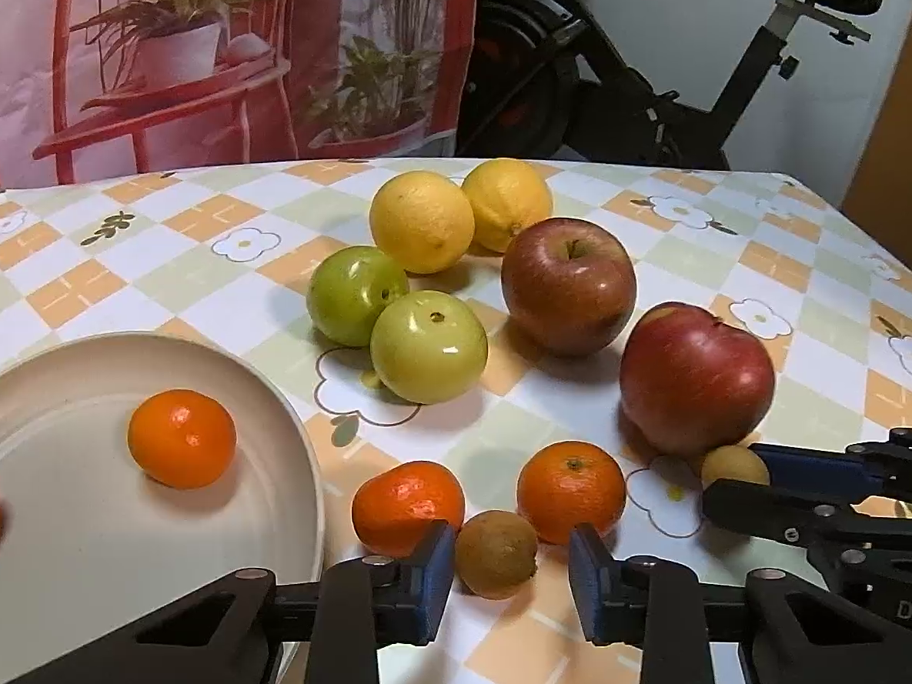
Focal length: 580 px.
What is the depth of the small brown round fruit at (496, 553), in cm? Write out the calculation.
Actual size: about 2.9 cm
Opposite edges: (496, 510), (496, 599)
Apparent size = 599 - 510 = 89 px
Depth = focal length * actual size / apparent size = 580 * 2.9 / 89 = 18.9 cm
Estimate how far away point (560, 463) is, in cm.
19.7
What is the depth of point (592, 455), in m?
0.200
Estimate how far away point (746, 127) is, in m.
1.288
